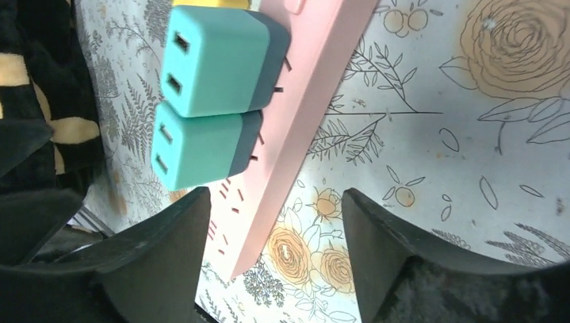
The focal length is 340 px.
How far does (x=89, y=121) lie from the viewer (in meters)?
0.438

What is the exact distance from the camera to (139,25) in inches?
12.26

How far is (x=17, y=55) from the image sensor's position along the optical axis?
0.362 meters

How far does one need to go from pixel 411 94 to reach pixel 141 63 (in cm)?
27.1

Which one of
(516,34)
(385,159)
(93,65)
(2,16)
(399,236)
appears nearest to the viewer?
(399,236)

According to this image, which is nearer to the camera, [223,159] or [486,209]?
[486,209]

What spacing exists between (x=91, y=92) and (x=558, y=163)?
483mm

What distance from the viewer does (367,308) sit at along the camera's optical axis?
0.109 metres

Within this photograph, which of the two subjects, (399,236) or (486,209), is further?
(486,209)

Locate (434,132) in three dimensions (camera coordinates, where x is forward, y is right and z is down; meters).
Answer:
(0.142, 0.062, -0.012)

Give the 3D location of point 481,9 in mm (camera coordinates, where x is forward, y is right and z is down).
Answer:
(121, 70, -54)

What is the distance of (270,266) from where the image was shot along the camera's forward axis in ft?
0.801

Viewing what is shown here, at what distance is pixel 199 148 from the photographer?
153 mm

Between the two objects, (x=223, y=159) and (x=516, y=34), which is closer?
(x=516, y=34)

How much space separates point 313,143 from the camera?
0.190 m

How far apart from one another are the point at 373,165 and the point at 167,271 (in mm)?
109

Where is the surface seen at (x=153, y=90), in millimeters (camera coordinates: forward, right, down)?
(318, -124, -67)

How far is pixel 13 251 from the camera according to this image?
0.149 metres

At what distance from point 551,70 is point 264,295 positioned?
0.221 meters

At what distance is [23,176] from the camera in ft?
1.224

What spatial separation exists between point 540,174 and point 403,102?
56 millimetres

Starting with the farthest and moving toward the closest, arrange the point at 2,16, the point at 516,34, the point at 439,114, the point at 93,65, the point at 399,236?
the point at 93,65 > the point at 2,16 > the point at 439,114 > the point at 516,34 > the point at 399,236

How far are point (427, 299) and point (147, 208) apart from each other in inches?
14.97
